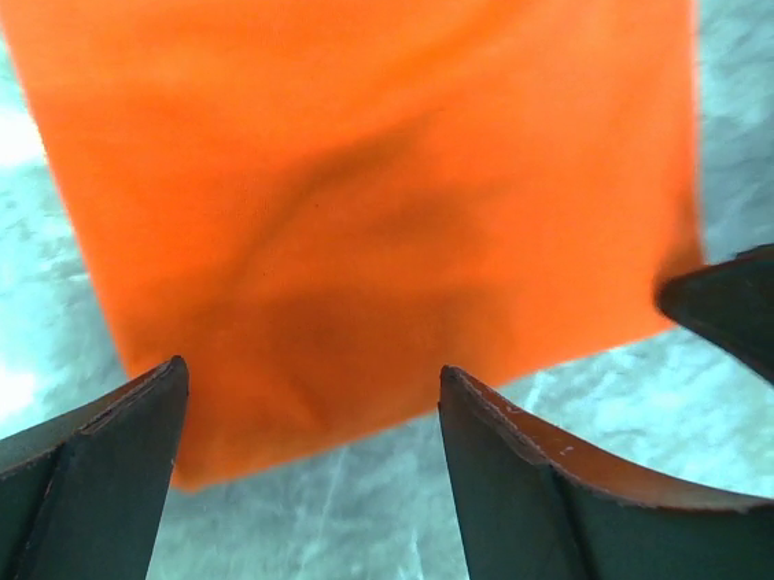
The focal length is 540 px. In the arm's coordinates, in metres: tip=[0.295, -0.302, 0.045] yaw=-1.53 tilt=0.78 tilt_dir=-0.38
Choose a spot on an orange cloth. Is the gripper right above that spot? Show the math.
Orange cloth: pixel (339, 188)
Spot straight below the gripper: (283, 351)
Gap right in the picture: about 0.017 m
Gap up in the picture: about 0.052 m
Picture right, in the arm's axes = (cos(yaw), sin(yaw)) = (cos(-1.53), sin(-1.53)) = (0.041, -0.999)
Picture up, in the arm's axes = (-sin(yaw), cos(yaw)) = (0.999, 0.041)
Move = gap right * picture right + gap up * picture up = 0.017 * (0.041, -0.999) + 0.052 * (0.999, 0.041) = (0.053, -0.015) m
New position = tip + move = (0.295, -0.302) + (0.053, -0.015) = (0.348, -0.317) m
Distance to move = sqrt(0.053^2 + (-0.015)^2) = 0.055 m
Lined up (within 0.02 m)? 0.055 >= 0.02, so no
